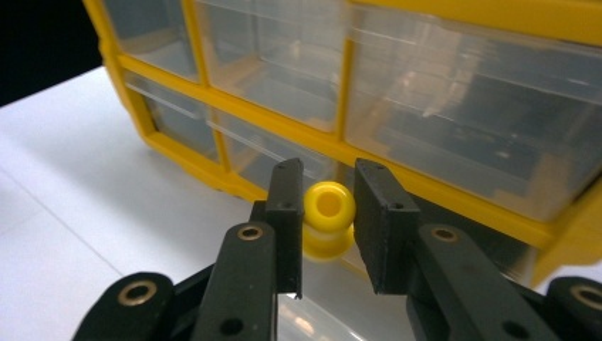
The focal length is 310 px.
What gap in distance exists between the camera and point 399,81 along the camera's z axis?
0.492 feet

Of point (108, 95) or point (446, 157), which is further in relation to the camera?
point (108, 95)

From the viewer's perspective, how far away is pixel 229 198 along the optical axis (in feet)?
1.061

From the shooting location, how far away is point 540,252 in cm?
14.9

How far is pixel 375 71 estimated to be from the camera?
0.155 metres

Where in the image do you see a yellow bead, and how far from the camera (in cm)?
(327,216), 9.3 cm

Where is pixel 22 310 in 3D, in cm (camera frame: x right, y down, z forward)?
(-22.0, 11.1, 24.3)

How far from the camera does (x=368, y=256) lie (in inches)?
3.40

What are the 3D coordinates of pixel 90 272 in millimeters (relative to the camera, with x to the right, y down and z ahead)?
(-182, 88, 265)

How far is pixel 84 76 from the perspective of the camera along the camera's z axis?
0.510m

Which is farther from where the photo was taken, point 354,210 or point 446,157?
point 446,157

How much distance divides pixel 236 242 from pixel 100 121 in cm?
44.7

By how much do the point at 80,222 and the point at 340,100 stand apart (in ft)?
0.942

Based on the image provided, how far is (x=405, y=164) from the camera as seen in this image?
17.5 cm

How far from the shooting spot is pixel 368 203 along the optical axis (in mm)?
87

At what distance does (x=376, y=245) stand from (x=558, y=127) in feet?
0.321

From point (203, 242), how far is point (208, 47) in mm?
170

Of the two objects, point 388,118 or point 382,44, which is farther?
point 388,118
